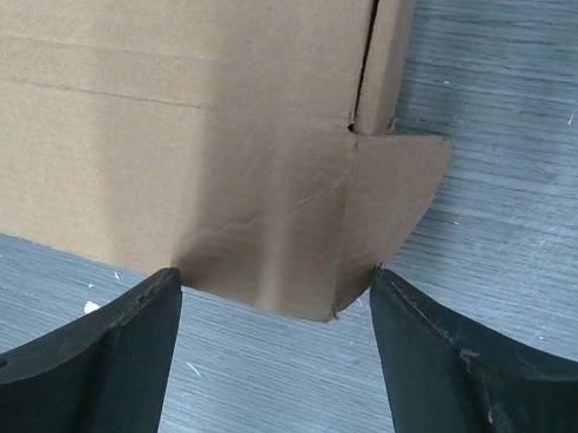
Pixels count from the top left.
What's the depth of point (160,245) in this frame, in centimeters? About 14.6 centimeters.
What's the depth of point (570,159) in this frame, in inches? Close to 6.4 inches.
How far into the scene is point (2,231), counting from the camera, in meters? Looks like 0.165 meters.
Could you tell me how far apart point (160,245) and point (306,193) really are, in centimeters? I get 5.2 centimeters.
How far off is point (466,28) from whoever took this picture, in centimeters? The camera is 16.2 centimeters from point (466,28).
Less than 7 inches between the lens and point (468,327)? Yes
